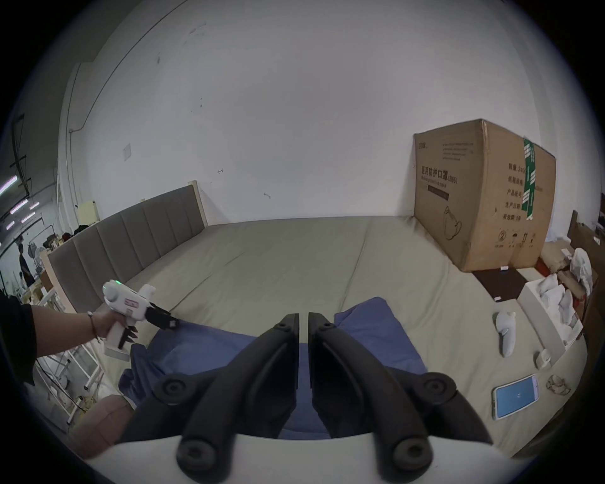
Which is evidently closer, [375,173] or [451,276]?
[451,276]

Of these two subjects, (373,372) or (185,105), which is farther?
(185,105)

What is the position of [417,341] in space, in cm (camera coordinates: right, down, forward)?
(24.3, 20.9, 28.7)

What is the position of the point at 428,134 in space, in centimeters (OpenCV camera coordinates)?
(59.8, -50.9, 60.6)

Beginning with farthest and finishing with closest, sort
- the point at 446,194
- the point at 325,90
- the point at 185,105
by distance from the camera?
the point at 185,105 > the point at 325,90 > the point at 446,194

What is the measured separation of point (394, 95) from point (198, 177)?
1444 millimetres

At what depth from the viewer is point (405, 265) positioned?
537mm

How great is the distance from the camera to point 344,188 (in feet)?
3.32

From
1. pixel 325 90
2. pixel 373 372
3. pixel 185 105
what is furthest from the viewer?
pixel 185 105

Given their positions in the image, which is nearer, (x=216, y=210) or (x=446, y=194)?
(x=446, y=194)

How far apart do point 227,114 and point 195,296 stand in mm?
1123

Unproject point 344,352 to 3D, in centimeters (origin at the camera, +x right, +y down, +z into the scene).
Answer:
(1.8, 4.7, 6.6)

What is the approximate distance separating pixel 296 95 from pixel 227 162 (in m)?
0.63

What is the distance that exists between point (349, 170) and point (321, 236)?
17.77 inches

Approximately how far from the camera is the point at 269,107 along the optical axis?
2.864 feet

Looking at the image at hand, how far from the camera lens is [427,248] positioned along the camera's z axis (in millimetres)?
608

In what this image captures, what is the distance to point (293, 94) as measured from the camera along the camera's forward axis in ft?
2.67

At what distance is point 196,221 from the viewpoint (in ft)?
3.94

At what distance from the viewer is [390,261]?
1.879 feet

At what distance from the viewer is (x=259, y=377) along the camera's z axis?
54mm

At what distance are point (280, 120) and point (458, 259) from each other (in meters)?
1.13

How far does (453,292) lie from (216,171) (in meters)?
1.44

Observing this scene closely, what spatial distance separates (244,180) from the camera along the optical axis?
1119 mm
